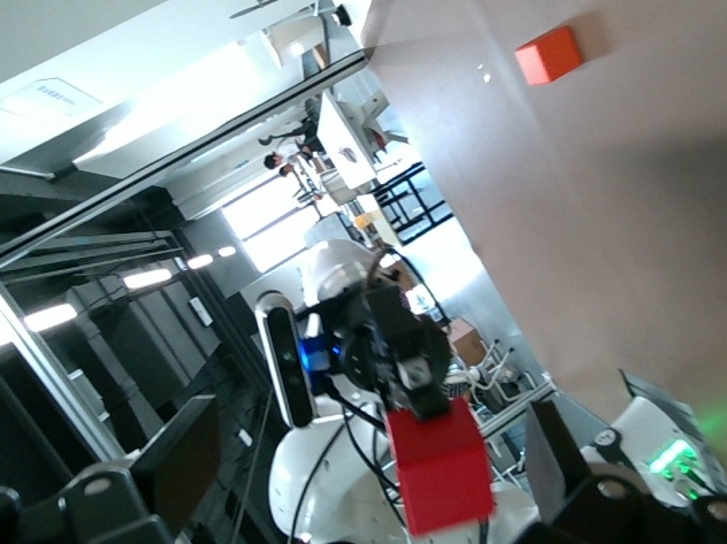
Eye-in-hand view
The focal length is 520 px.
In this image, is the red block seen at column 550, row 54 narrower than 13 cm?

Yes

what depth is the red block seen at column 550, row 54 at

60.4 cm

